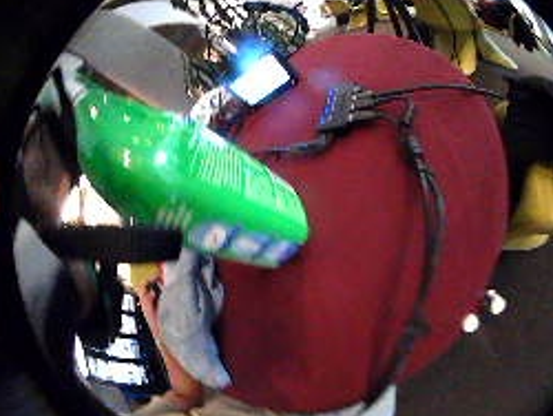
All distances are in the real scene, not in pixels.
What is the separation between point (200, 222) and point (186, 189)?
20mm

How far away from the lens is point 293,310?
0.14m

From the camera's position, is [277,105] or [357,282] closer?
[357,282]

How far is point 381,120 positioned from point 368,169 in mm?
67

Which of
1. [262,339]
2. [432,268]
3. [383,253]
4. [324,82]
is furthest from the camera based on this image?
[324,82]

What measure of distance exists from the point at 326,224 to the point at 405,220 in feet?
0.23

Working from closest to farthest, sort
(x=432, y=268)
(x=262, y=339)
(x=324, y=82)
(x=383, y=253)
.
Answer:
(x=432, y=268) < (x=383, y=253) < (x=262, y=339) < (x=324, y=82)

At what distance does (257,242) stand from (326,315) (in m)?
0.08

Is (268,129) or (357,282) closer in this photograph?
(357,282)

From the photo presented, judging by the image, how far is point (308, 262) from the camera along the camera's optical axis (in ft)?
0.50

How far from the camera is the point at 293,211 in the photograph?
0.14 m

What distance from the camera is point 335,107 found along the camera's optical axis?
187mm

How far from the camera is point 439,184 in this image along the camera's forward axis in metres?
0.09

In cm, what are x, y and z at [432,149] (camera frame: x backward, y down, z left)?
(-10.5, -5.5, -13.2)

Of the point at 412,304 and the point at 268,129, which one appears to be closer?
the point at 412,304

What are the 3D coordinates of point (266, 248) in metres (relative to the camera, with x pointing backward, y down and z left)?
(-0.130, 0.031, 0.008)

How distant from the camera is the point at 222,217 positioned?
0.320 feet

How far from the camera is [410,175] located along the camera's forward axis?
11.4 cm

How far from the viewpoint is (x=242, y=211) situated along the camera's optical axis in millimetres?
104

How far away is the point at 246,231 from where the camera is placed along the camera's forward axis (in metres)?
0.11

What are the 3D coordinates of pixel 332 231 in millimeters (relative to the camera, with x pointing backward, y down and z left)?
(-147, 21, -50)

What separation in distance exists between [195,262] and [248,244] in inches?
5.89

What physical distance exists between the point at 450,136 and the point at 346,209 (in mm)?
123
